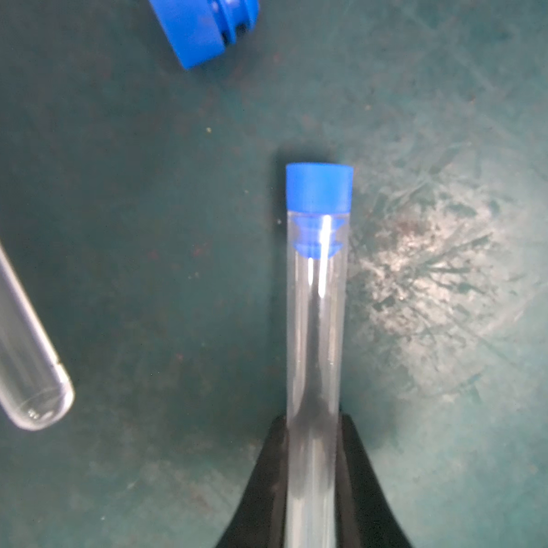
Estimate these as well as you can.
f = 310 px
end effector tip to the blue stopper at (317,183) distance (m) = 0.07
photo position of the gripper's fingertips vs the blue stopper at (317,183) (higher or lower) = lower
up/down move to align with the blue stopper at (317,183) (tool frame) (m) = 0.07 up
